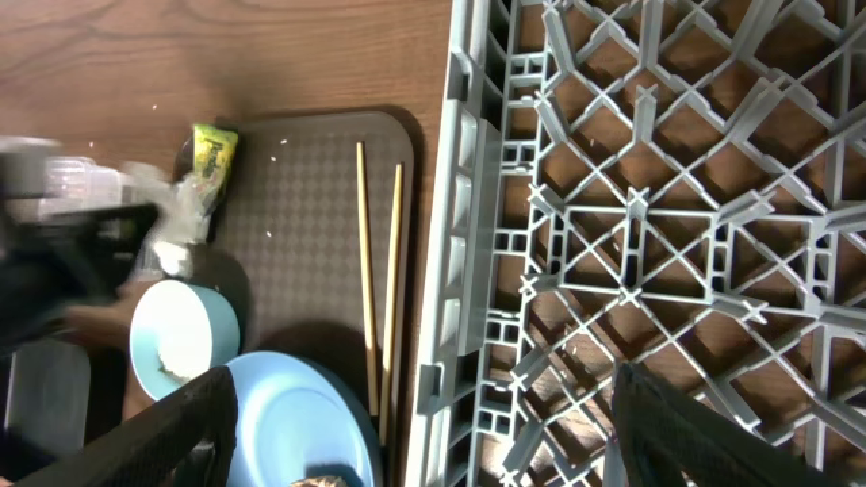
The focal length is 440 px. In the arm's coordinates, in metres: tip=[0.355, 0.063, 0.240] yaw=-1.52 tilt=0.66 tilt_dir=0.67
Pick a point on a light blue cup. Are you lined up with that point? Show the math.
Light blue cup: pixel (181, 309)
Spot straight below the gripper: (567, 319)
Error right in the image ≈ -0.376 m
Error up in the image ≈ -0.004 m
Image right, in the arm's axes = (cos(yaw), sin(yaw)) = (cos(-1.52), sin(-1.52)) = (0.051, -0.999)
Image up, in the arm's axes = (-sin(yaw), cos(yaw)) = (0.999, 0.051)
Move = error right × image right + error up × image up = -0.376 × (0.051, -0.999) + (-0.004) × (0.999, 0.051) = (-0.023, 0.375) m
Goal = tip + move = (0.355, 0.063) + (-0.023, 0.375) = (0.332, 0.438) m
Distance to move = √((-0.023)² + 0.375²) = 0.376 m
Lined up (within 0.02 m)? 0.376 ≥ 0.02, so no
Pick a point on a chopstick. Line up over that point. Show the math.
Chopstick: pixel (398, 175)
Spot straight below the gripper: (567, 319)
Error right in the image ≈ -0.135 m
Error up in the image ≈ 0.116 m
Image right, in the arm's axes = (cos(yaw), sin(yaw)) = (cos(-1.52), sin(-1.52)) = (0.051, -0.999)
Image up, in the arm's axes = (-sin(yaw), cos(yaw)) = (0.999, 0.051)
Move = error right × image right + error up × image up = -0.135 × (0.051, -0.999) + 0.116 × (0.999, 0.051) = (0.109, 0.141) m
Goal = tip + move = (0.355, 0.063) + (0.109, 0.141) = (0.464, 0.204) m
Distance to move = √(0.109² + 0.141²) = 0.178 m
Lined up to begin with (within 0.02 m)? 0.178 ≥ 0.02, so no
